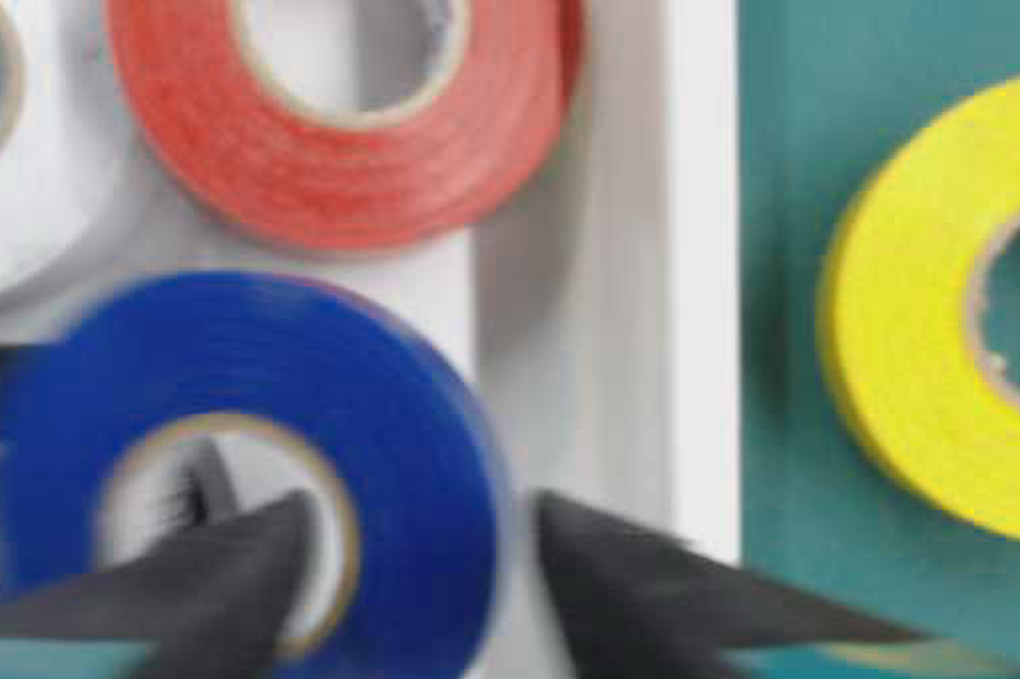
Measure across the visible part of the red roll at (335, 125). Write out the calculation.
True span ≈ 6.5 cm
Opposite edges: (142, 125), (562, 125)
Apparent span = 562 - 142 = 420 px
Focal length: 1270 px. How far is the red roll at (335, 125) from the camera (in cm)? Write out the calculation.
Distance = focal length * true span / apparent span = 1270 * 6.5 / 420 = 19.7 cm
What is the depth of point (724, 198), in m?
0.178
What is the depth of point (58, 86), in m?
0.208
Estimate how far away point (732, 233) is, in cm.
17.9
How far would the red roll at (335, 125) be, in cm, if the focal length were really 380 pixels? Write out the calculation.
Distance = focal length * true span / apparent span = 380 * 6.5 / 420 = 5.9 cm
